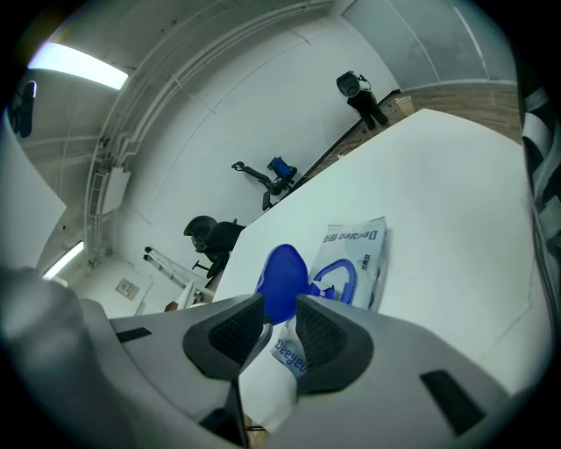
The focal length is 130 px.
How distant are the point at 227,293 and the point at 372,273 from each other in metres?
0.452

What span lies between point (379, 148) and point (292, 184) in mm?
2196

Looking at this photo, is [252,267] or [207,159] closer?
[252,267]

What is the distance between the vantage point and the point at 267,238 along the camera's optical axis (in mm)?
431

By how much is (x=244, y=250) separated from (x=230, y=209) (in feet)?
7.331

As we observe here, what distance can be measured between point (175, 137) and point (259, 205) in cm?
208.6

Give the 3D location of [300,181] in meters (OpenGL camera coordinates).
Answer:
(0.378, 0.914, -2.529)

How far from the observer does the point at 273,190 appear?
7.067 ft

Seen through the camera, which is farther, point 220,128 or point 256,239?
point 220,128

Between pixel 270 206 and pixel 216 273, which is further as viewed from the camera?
pixel 216 273

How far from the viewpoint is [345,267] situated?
152 millimetres

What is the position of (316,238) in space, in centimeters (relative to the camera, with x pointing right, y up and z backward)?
(7.2, -2.2, -26.7)

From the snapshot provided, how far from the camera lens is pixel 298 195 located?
44.6 cm

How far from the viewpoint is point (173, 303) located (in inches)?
49.24

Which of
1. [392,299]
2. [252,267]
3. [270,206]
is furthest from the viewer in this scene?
[270,206]

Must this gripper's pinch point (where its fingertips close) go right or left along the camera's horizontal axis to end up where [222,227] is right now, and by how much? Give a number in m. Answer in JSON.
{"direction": "left", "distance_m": 0.374}

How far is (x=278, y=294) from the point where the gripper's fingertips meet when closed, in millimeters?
56

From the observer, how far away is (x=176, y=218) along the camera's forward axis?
92.20 inches

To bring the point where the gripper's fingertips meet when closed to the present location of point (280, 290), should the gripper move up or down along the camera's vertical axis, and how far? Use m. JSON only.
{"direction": "down", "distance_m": 0.026}

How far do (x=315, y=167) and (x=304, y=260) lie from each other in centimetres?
272.4

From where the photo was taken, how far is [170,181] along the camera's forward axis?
2.029 metres

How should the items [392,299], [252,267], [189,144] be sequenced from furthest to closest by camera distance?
[189,144]
[252,267]
[392,299]

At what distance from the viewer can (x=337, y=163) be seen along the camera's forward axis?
14.62 inches

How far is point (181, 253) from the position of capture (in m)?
2.663

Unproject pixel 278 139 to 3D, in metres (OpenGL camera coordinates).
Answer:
(-0.052, 1.635, -2.189)

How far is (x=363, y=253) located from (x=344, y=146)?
292.2cm

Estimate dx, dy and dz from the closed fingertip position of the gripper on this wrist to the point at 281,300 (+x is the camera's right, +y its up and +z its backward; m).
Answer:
(0.008, -0.037, -0.047)
